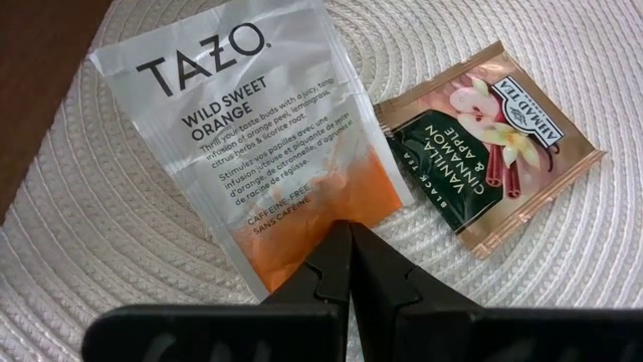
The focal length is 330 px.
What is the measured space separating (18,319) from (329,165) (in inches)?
3.55

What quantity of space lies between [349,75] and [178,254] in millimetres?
76

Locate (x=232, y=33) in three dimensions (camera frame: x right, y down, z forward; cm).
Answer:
(-2.8, -4.5, 9.7)

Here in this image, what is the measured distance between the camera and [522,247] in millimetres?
106

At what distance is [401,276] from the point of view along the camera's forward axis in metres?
0.07

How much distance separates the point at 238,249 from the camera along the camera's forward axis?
95 mm

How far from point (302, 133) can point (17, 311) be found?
8.8cm

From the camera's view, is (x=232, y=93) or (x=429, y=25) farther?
(x=429, y=25)

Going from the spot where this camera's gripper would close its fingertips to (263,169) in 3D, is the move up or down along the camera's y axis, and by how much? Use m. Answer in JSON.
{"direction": "up", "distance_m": 0.023}

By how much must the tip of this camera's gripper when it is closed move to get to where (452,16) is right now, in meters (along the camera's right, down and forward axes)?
(0.040, -0.084, 0.016)

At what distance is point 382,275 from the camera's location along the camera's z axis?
0.07 metres

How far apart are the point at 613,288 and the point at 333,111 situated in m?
0.11

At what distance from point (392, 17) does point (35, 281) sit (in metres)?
0.14

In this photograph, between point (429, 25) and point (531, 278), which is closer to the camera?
point (531, 278)

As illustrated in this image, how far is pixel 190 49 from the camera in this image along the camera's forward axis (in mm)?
95

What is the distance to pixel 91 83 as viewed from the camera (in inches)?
4.05

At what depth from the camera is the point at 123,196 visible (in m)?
0.10

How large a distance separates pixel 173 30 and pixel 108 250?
66 mm

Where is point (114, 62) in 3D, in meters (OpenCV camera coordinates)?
(-0.058, -0.033, 0.088)

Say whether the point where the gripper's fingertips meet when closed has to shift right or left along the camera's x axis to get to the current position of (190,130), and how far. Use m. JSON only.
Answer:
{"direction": "left", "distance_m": 0.049}

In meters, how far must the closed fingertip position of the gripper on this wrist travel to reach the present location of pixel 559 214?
0.07

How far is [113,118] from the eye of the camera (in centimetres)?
10.1

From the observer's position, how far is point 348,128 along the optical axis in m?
0.10

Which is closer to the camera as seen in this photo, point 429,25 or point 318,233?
point 318,233

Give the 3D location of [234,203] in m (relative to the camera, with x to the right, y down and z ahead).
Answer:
(-0.026, 0.006, 0.096)
